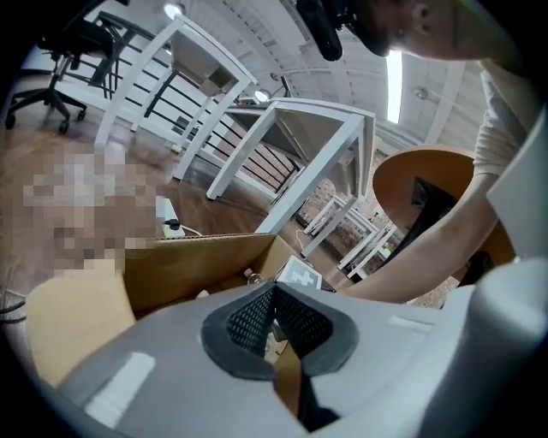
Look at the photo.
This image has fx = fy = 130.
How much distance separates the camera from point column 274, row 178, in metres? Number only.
2.916

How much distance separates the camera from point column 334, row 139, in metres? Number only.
0.374

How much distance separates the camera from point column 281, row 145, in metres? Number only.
1.406

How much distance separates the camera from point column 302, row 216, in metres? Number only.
2.805

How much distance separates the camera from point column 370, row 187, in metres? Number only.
2.131

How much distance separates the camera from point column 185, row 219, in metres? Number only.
0.481

